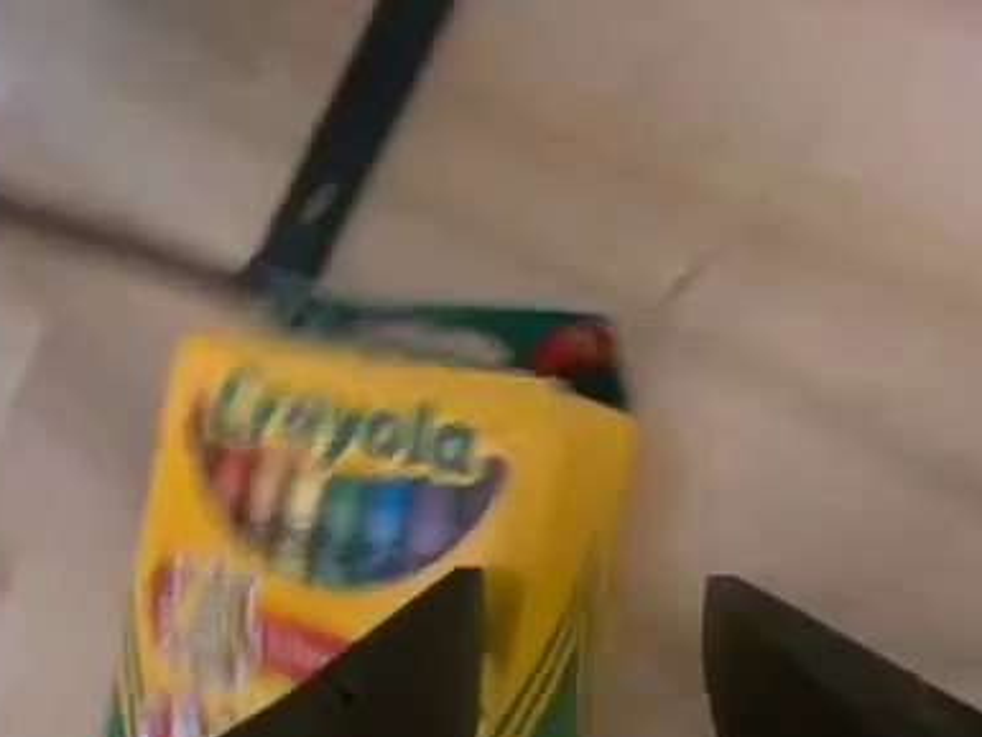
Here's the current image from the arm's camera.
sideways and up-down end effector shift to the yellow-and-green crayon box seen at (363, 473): 1.3 inches to the left; 0.6 inches up.
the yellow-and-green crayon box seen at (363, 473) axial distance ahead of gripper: 0.4 inches.
